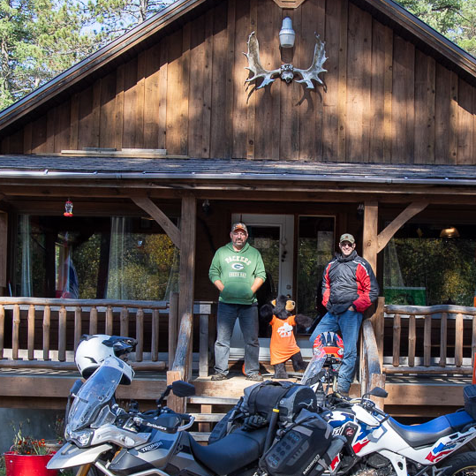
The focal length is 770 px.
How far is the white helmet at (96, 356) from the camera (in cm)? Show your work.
Opposite edges: (76, 350), (133, 350)
Physical span ≈ 32.9 cm
Span in pixels = 133 − 76 = 57 px
Distance = focal length × physical span / span in pixels = 770 × 32.9 / 57 = 444.4 cm
